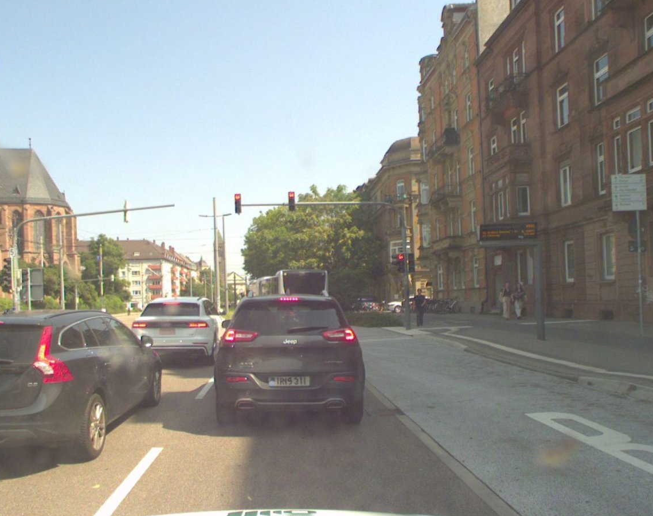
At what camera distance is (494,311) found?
116 ft

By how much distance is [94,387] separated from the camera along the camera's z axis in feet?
16.7

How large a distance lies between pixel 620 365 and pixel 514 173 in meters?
20.1

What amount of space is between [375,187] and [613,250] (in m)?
50.5

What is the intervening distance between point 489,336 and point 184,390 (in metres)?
11.1

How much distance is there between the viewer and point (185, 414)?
7276 millimetres

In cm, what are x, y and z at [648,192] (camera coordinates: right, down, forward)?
(886, -173, 1695)

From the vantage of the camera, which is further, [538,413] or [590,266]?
[590,266]

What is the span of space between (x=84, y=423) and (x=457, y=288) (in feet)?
129

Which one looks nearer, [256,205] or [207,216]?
[256,205]

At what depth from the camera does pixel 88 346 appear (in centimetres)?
548

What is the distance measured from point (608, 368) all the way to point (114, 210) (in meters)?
19.1

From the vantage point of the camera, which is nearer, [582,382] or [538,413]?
[538,413]

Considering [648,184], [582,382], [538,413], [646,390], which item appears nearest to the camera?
[538,413]

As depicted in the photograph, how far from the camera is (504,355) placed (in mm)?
12678

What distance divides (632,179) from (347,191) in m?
54.5

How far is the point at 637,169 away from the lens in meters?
20.1

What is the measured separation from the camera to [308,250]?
234ft

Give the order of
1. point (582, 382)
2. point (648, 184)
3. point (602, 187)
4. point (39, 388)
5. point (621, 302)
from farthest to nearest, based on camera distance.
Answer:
1. point (602, 187)
2. point (621, 302)
3. point (648, 184)
4. point (582, 382)
5. point (39, 388)

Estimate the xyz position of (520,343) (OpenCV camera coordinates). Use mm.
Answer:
(5023, 2276, 15339)

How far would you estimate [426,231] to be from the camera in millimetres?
49686

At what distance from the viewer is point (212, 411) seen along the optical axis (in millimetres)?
7478

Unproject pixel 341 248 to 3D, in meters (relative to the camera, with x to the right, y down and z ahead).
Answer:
(1.52, -1.08, 74.57)
